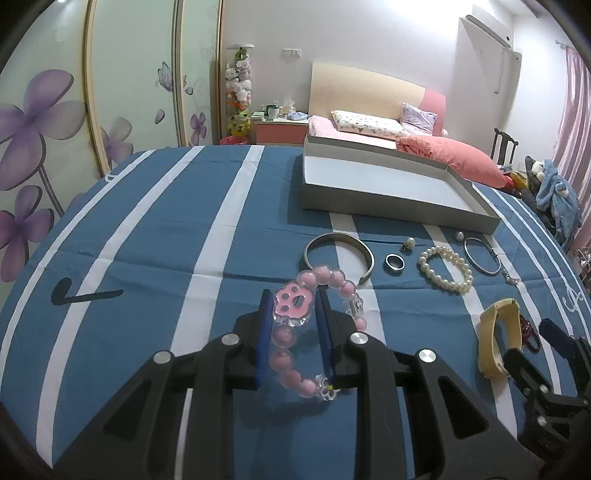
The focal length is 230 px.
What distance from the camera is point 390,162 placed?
1.327 ft

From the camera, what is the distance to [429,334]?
0.154 m

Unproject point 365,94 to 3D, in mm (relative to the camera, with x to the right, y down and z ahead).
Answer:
(671, -1391, 1763)

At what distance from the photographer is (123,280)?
0.551 feet

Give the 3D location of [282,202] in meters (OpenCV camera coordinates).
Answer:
(-0.016, -0.047, 0.278)

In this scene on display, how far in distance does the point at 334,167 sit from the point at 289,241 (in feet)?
0.685

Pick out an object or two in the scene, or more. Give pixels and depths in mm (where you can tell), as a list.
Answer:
- striped blue cloth [166,229]: 226 mm
- pink bead bracelet [314,328]

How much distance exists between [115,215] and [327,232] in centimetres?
28.2

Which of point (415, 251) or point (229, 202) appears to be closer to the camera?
point (415, 251)

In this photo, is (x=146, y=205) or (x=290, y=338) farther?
(x=146, y=205)

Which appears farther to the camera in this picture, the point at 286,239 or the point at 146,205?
the point at 146,205

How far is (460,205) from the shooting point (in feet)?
1.080

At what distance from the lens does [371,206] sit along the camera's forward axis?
0.258 m

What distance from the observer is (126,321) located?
0.457ft

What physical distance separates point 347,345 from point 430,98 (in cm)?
261.6

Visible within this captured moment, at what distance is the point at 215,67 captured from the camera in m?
1.539

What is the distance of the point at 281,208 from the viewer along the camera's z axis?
10.57 inches

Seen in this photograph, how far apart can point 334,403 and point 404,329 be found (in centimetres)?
8.2
